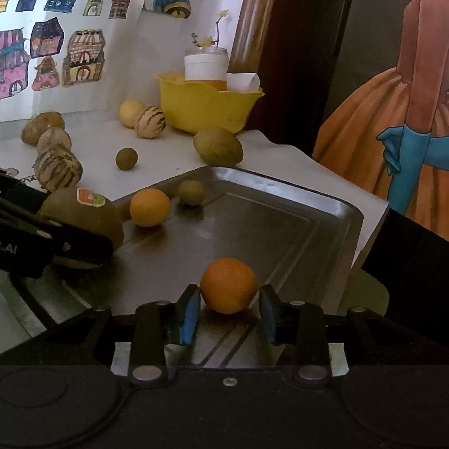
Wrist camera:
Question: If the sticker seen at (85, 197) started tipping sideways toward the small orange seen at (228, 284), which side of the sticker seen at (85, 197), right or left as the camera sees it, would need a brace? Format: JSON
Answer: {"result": "right"}

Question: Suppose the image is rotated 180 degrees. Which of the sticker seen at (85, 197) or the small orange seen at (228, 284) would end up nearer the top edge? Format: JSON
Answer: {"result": "the small orange"}

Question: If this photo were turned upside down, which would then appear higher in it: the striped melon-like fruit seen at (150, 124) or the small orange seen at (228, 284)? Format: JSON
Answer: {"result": "the small orange"}

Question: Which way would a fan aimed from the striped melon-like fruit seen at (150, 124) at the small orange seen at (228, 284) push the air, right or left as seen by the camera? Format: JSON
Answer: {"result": "right"}

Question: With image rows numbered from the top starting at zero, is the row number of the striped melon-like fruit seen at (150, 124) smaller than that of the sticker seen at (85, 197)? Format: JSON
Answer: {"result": "yes"}

